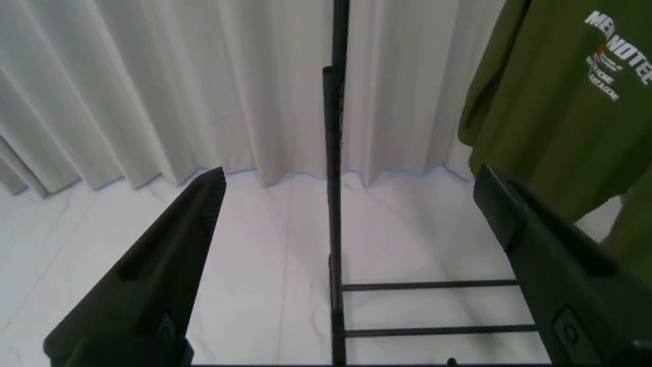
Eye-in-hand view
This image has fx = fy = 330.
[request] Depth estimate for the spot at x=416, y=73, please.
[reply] 1.092 metres.
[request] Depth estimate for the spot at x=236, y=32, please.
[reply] 0.989 metres.
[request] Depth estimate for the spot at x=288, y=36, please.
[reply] 1.038 metres.
